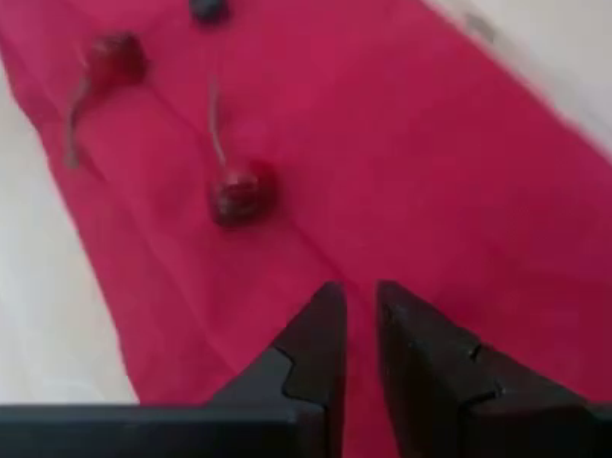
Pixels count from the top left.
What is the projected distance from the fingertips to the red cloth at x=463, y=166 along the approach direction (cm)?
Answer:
3.3 cm
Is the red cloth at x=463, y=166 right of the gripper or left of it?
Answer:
Right
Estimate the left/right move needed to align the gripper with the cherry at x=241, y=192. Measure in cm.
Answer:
3.1 cm to the left
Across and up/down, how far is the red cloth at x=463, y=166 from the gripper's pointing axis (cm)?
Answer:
3.0 cm to the right, 2.1 cm up
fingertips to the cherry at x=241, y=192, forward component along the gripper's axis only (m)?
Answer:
0.038 m
